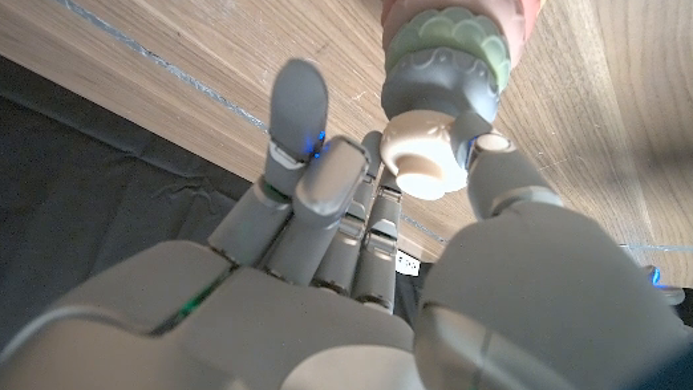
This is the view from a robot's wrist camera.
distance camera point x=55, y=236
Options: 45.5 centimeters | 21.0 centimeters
45.5 centimeters

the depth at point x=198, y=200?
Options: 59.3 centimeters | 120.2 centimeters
59.3 centimeters

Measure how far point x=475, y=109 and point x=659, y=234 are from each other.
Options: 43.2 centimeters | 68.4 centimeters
43.2 centimeters

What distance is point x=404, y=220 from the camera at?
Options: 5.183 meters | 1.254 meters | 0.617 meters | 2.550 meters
0.617 meters

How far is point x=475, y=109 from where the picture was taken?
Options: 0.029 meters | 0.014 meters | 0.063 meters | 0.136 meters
0.136 meters

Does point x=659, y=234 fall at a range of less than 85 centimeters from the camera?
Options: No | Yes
Yes

